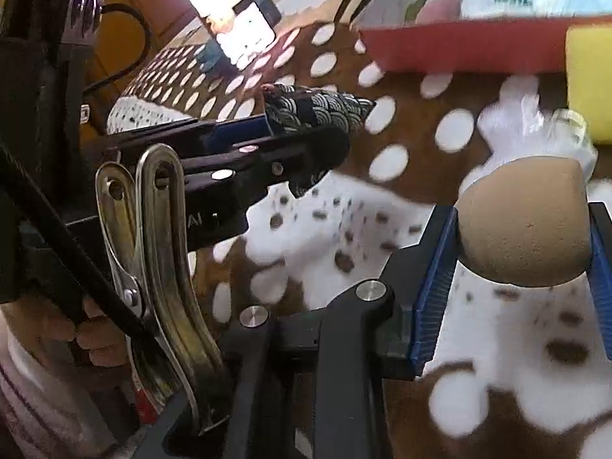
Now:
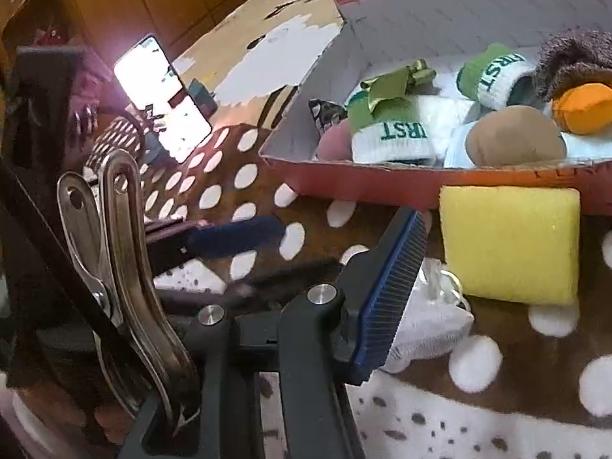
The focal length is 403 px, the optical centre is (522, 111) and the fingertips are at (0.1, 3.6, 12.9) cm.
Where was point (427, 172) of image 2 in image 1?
[548, 20]
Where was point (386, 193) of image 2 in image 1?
[488, 60]
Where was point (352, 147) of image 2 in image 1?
[462, 9]
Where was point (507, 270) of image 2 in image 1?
out of view
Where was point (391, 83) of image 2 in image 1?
out of view
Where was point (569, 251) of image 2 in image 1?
out of view
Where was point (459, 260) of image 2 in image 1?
[584, 97]
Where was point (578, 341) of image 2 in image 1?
out of view
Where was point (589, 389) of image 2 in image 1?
out of view
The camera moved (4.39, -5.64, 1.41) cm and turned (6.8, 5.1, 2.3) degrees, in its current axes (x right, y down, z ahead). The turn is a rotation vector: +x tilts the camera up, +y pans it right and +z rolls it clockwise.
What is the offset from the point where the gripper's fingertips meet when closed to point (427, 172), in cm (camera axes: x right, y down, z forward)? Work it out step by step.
In image 1: (548, 20)
Lens distortion: small
Corrected for the turn = (548, 20) rotated by (-6.8, -5.1, -2.3) degrees = (509, 69)
Disparity in y = 69 − 172 = -103 px
Pixels from centre = 69 − 111 = -42 px
Depth = (focal length × move down − pixels from centre × move ahead) / disparity = (403 × (-5.64) − (-42) × 1.41) / (-103) = (-2272.92 − (-59.22)) / (-103) = -2213.7 / (-103) = 21.5 cm
Right of the camera = (x − centre x) × depth / focal length = (427 − 522) × 21.5 / 403 = -5.1 cm
Down from the camera = (y − centre y) × depth / focal length = (172 − 111) × 21.5 / 403 = 3.3 cm
Offset = (right, down, depth) − fingertips = (-5.1, 3.3, 21.5) − (0.1, 3.6, 12.9) = (-5.2, -0.3, 8.6) cm
Is that point where the fingertips would close? no
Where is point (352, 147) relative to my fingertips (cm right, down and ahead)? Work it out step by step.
In image 1: (462, 9)
Lens distortion: too large to triangulate
Depth ≈ 23.7 cm
Right of the camera ≈ -10.7 cm
Down from the camera ≈ 2.3 cm
Offset = (right, down, depth) − fingertips = (-10.7, 2.3, 23.7) − (0.1, 3.6, 12.9) = (-10.8, -1.3, 10.8) cm
Is that point where the fingertips would close? no
